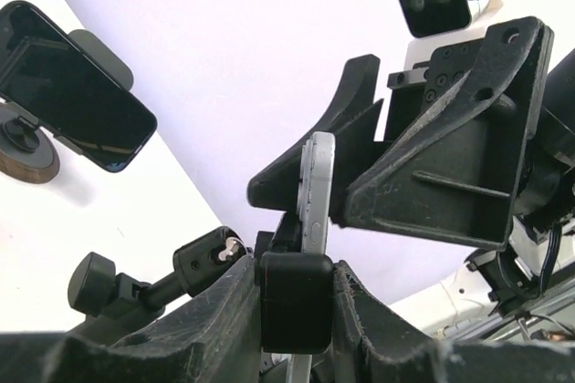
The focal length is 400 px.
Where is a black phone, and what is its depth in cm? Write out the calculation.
Position in the image: (24, 58)
Opposite edges: (35, 117), (87, 54)
Apparent size = √((87 − 35)² + (117 − 54)²) = 82 px
True size ≈ 7.1 cm
Depth = focal length × true size ÷ apparent size = 400 × 7.1 ÷ 82 = 34.6 cm
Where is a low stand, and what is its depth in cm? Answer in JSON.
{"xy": [5, 138], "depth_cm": 36.3}
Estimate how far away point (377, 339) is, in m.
0.074
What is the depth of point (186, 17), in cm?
72.1
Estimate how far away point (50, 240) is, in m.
0.357
